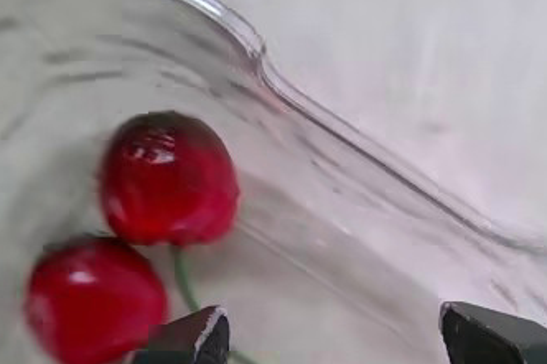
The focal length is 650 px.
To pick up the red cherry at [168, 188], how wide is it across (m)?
It measures about 0.030 m.
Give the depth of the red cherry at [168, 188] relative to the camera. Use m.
Maybe 0.139 m.
